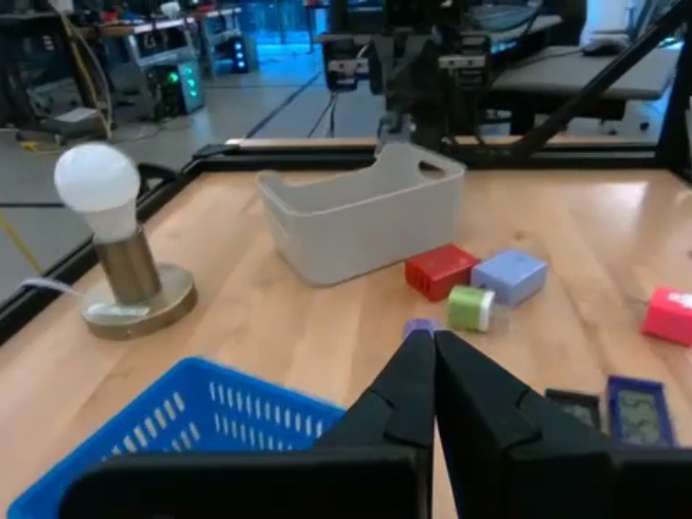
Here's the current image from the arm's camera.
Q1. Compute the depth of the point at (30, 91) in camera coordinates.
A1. 398.3 cm

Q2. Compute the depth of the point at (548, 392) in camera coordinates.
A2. 31.8 cm

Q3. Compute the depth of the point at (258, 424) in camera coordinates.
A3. 30.9 cm

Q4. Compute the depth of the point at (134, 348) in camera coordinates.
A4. 43.7 cm

